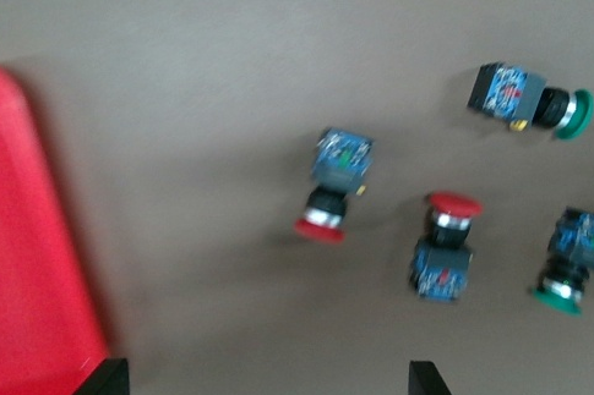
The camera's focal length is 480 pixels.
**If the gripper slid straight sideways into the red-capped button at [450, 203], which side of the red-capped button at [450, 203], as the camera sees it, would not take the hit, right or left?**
Right

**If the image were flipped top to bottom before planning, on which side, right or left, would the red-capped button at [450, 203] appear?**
Right

